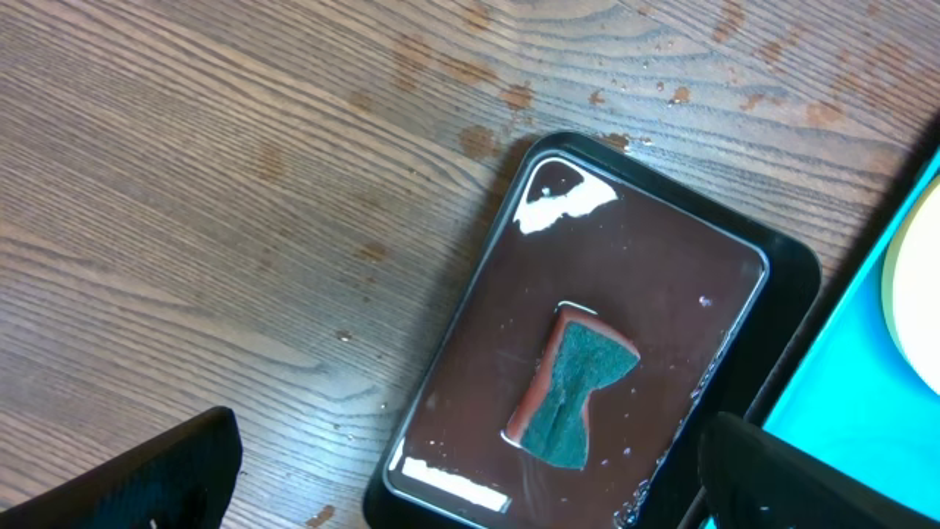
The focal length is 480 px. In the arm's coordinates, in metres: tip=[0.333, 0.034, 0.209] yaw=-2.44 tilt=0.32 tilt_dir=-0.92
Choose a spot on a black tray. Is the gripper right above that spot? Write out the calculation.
Black tray: pixel (785, 299)
Where the gripper would land: (464, 272)
Gap right in the picture ≈ 0.196 m
Gap up in the picture ≈ -0.011 m
Picture right, in the arm's axes = (cos(yaw), sin(yaw)) = (cos(-2.44), sin(-2.44)) = (-0.764, -0.645)
Picture up, in the arm's axes = (-sin(yaw), cos(yaw)) = (0.645, -0.764)
Move = gap right × picture right + gap up × picture up = 0.196 × (-0.764, -0.645) + (-0.011) × (0.645, -0.764) = (-0.157, -0.118) m
Goal = tip + move = (0.333, 0.034) + (-0.157, -0.118) = (0.176, -0.084) m
Length of the move = √((-0.157)² + (-0.118)²) = 0.196 m
Lined up (within 0.02 m)? 0.196 ≥ 0.02, so no
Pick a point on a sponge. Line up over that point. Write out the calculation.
Sponge: pixel (589, 357)
Where the gripper would land: (464, 272)
Gap right in the picture ≈ 0.076 m
Gap up in the picture ≈ -0.048 m
Picture right, in the arm's axes = (cos(yaw), sin(yaw)) = (cos(-2.44), sin(-2.44)) = (-0.764, -0.645)
Picture up, in the arm's axes = (-sin(yaw), cos(yaw)) = (0.645, -0.764)
Move = gap right × picture right + gap up × picture up = 0.076 × (-0.764, -0.645) + (-0.048) × (0.645, -0.764) = (-0.089, -0.012) m
Goal = tip + move = (0.333, 0.034) + (-0.089, -0.012) = (0.244, 0.022) m
Length of the move = √((-0.089)² + (-0.012)²) = 0.090 m
Lined up to begin with (within 0.02 m)? 0.090 ≥ 0.02, so no
